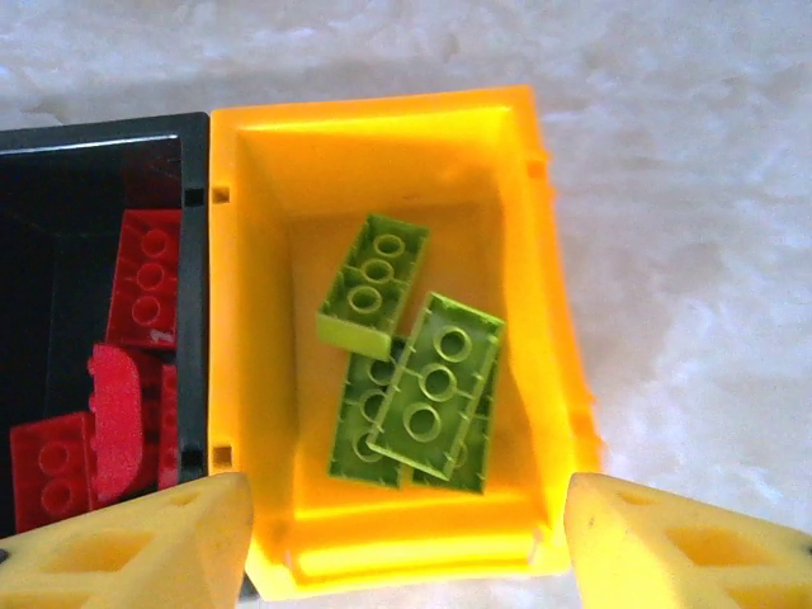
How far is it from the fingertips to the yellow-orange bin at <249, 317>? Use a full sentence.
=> Measured from the fingertips, the yellow-orange bin at <249, 317> is 4.1 in away.
